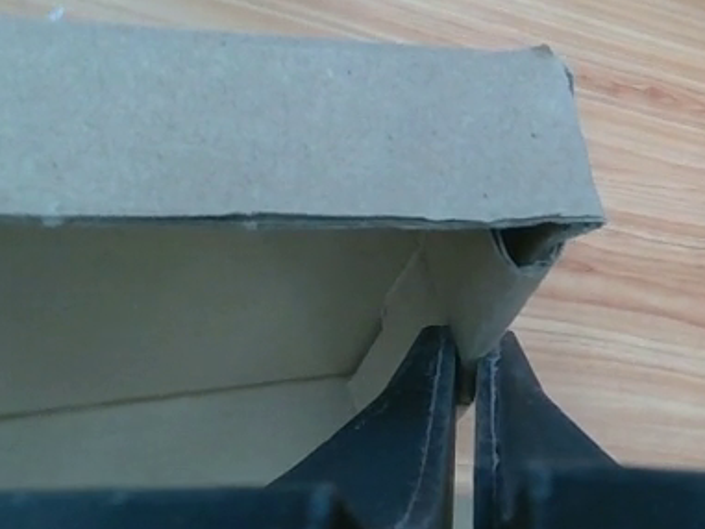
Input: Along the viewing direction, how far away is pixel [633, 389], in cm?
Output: approximately 23.1 centimetres
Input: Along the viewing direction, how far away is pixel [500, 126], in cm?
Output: approximately 9.6 centimetres
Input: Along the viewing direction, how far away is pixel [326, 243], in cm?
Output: approximately 13.9 centimetres
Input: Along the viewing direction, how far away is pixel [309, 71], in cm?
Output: approximately 9.7 centimetres
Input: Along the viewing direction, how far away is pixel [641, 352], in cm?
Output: approximately 23.7 centimetres
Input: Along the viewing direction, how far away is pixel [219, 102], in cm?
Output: approximately 9.4 centimetres
